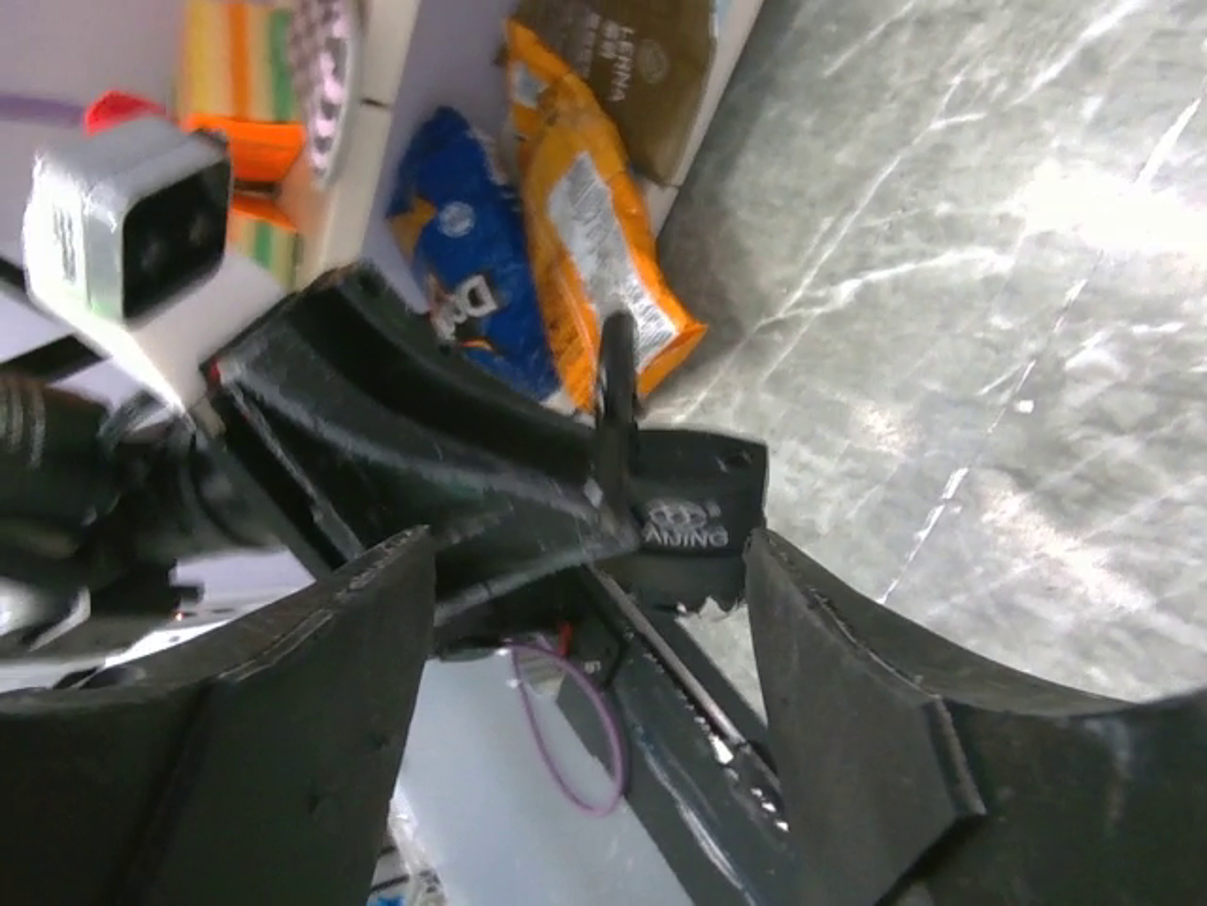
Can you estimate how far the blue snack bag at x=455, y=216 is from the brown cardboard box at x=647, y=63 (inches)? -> about 8.5 in
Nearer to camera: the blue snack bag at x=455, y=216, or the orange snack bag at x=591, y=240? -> the orange snack bag
